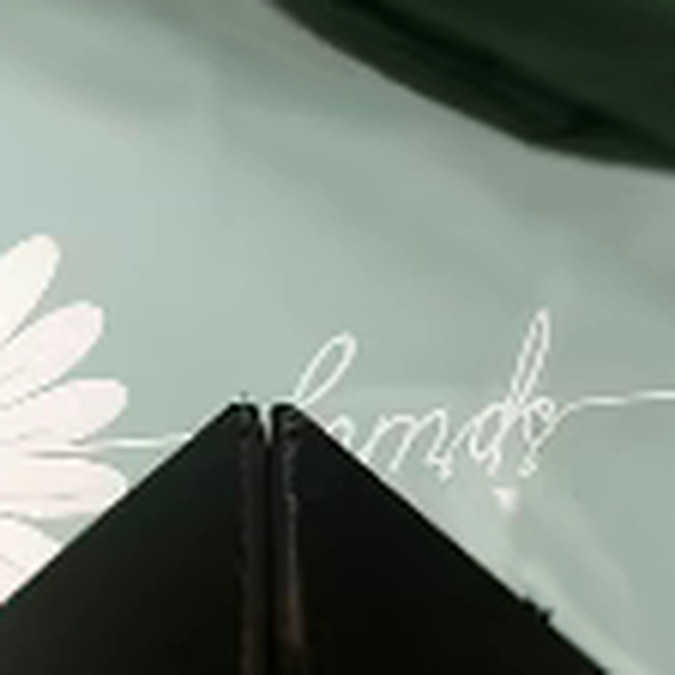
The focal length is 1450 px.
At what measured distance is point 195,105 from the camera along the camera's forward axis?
339 mm

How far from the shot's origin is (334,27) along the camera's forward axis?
357 millimetres

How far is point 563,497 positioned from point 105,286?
15.1 cm

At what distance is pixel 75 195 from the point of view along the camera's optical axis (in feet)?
1.07

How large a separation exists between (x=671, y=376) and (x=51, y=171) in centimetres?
19.9

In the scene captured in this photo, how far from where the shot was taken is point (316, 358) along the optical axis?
36.4 cm

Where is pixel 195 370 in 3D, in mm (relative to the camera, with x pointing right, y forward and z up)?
(-34, 347, -8)

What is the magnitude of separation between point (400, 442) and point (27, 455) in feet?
0.33

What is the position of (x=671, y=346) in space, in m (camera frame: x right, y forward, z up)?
(0.097, 0.427, -0.002)

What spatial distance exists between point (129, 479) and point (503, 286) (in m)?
0.12

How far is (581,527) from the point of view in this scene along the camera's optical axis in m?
0.41

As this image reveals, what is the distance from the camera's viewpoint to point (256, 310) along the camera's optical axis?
0.35 meters

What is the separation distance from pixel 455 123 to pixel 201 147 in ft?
0.24

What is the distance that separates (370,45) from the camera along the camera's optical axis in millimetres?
363

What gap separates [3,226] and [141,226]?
34mm

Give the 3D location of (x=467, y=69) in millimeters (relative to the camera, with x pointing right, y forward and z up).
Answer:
(34, 380, 71)

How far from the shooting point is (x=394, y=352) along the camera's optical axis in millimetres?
377

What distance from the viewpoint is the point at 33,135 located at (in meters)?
0.32
